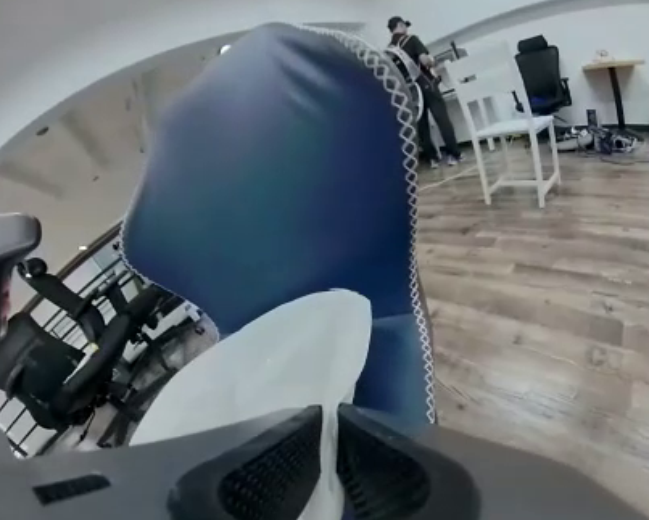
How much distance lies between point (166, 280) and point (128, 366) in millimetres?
1664

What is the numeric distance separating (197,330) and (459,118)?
11.823 feet

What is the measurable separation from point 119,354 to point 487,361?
1.276m

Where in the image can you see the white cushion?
[253, 369]

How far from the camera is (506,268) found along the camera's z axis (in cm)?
77.2

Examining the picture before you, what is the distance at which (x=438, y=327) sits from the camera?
715 millimetres

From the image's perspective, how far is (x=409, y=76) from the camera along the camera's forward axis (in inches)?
80.34

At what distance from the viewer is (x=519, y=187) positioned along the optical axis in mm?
1259

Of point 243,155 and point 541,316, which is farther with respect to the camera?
point 541,316

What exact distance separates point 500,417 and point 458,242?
0.838 meters

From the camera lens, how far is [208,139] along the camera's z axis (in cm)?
27.0

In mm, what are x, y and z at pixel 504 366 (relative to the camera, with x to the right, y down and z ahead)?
(461, 263, 494)

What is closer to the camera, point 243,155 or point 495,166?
point 243,155

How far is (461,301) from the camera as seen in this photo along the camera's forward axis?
755mm

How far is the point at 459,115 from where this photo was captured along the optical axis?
102.30 inches

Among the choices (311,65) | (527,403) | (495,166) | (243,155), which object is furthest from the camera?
(495,166)

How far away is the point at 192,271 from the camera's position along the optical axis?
1.123 ft

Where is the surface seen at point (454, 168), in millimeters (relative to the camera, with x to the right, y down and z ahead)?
(1281, -936, 2188)
